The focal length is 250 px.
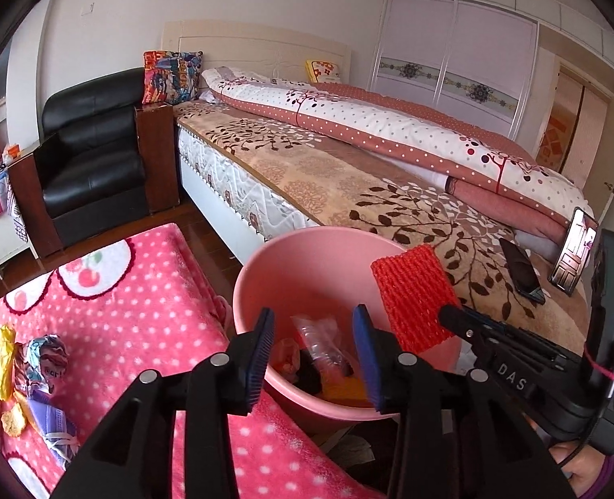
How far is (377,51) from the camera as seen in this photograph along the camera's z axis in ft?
7.028

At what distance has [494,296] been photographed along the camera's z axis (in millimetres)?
267

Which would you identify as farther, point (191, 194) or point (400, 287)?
point (191, 194)

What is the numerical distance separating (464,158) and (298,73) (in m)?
1.891

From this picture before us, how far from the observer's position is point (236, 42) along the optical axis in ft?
4.102

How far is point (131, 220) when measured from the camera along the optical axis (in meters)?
1.014

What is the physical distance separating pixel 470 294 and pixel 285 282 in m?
0.247

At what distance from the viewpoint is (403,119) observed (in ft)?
1.663

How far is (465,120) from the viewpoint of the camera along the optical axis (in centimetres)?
184.8

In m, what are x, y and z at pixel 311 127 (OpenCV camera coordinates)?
(0.011, -0.375, 0.702)

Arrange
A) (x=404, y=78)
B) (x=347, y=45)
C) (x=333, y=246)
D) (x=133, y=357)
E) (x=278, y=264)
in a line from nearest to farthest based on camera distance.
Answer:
(x=133, y=357), (x=278, y=264), (x=333, y=246), (x=347, y=45), (x=404, y=78)

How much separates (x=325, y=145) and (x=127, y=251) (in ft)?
1.767

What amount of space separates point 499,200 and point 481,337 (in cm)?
42.9

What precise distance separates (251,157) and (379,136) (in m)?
0.316

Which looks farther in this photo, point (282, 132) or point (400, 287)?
point (282, 132)

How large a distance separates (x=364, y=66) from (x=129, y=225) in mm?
2721

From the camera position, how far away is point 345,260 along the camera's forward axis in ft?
1.056

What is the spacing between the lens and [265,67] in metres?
1.512

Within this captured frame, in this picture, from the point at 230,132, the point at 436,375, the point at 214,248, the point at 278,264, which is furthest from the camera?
the point at 214,248

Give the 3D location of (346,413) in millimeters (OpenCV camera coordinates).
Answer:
(25, 108, 136)

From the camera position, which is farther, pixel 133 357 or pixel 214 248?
pixel 214 248

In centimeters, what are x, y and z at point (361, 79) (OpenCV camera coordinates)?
(59.6, -190.5, 225.9)

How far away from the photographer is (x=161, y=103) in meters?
1.045
